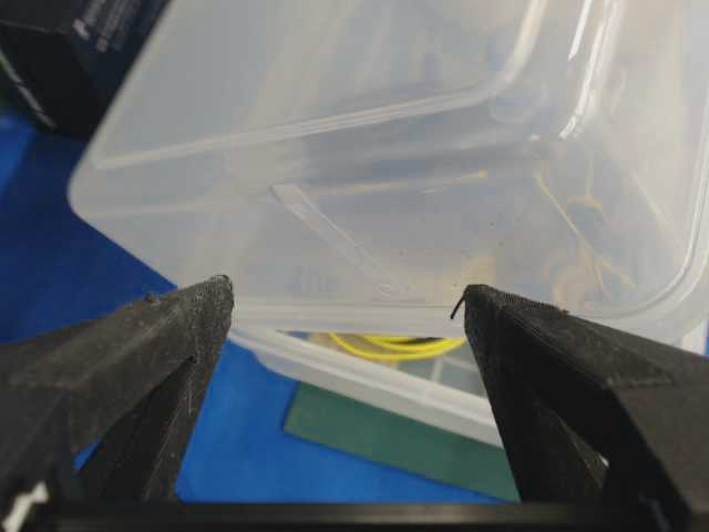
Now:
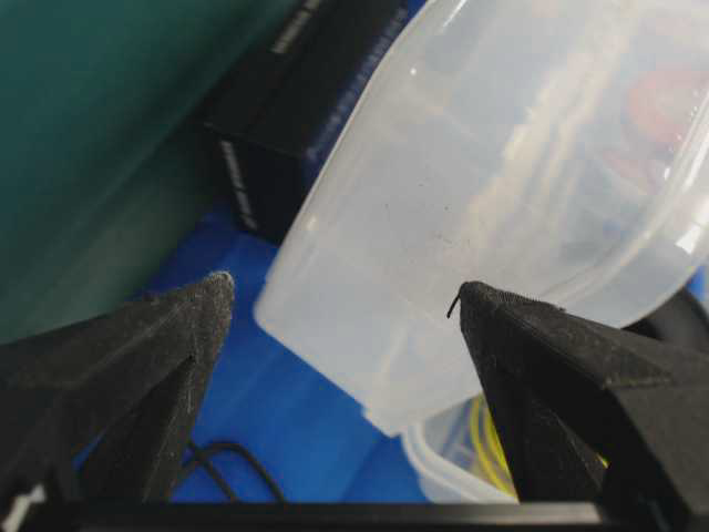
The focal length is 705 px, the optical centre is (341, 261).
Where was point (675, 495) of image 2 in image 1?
on the gripper
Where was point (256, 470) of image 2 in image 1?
hidden
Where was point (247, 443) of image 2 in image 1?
hidden
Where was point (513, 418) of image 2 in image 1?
on the gripper
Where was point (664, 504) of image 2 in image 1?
on the gripper
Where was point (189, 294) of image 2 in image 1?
on the gripper
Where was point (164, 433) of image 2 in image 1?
on the gripper
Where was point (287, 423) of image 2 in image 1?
hidden
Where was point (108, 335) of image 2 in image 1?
on the gripper
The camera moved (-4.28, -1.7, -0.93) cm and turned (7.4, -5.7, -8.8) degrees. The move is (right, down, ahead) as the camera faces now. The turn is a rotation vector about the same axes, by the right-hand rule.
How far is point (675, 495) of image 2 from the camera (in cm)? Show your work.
In image 1: it moves with the camera, so can't triangulate
Estimated depth ≈ 8.5 cm
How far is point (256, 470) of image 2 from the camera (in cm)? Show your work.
In image 1: hidden, so can't triangulate
Estimated depth ≈ 34.6 cm
